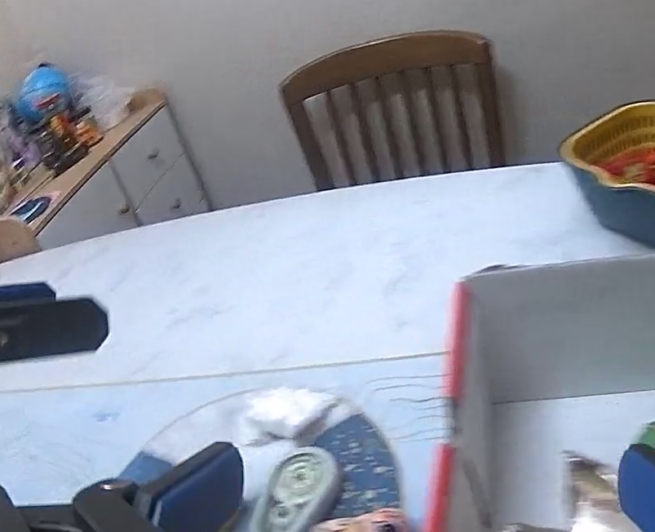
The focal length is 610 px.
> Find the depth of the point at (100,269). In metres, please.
0.791
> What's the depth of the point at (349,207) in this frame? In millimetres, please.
700
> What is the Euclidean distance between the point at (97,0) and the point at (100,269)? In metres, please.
0.876
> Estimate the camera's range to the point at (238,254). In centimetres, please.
69.3
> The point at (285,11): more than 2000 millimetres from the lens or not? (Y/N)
N
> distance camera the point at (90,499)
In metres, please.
0.083
